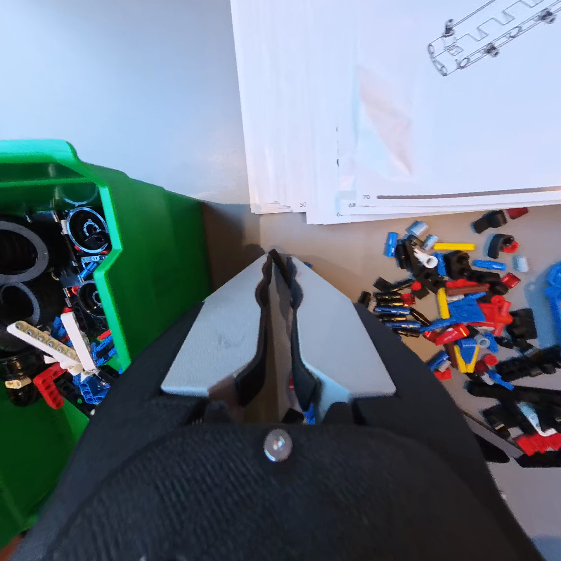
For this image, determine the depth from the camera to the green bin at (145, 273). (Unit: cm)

roughly 9.2 cm

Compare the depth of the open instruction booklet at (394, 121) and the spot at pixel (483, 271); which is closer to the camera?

the open instruction booklet at (394, 121)

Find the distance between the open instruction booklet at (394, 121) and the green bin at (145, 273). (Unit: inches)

roughly 5.8 in

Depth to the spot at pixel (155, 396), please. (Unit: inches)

roughly 2.5 in

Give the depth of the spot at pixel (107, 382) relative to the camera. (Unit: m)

roughly 0.206 m

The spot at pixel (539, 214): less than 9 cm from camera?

no

